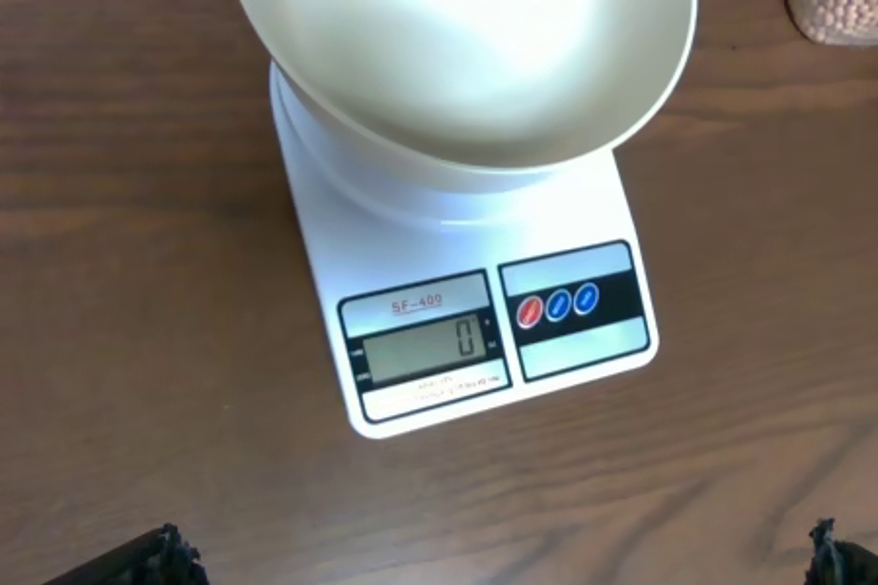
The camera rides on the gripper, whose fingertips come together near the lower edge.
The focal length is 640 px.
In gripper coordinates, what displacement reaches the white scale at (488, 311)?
0.3 in to the left / 1.5 in down / 7.7 in forward.
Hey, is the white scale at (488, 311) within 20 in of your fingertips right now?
Yes.
